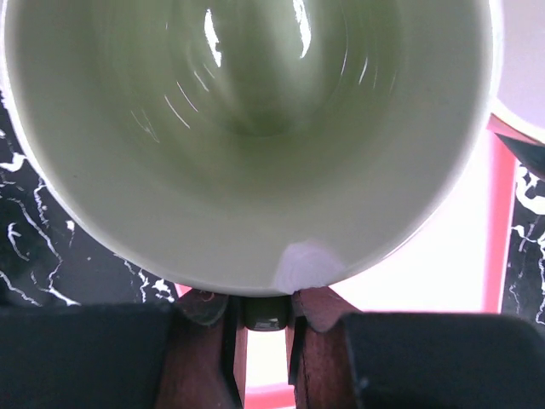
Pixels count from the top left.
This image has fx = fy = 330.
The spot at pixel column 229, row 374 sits 7.0 centimetres from the camera.
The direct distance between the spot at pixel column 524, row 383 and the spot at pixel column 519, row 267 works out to 26.3 centimetres.
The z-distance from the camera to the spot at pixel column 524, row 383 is 3.0 centimetres.
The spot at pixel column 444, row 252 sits 22.9 centimetres from the camera.
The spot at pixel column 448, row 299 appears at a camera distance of 24.4 centimetres.
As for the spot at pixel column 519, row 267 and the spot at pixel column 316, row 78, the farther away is the spot at pixel column 519, row 267.
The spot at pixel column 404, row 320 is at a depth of 3.3 centimetres.
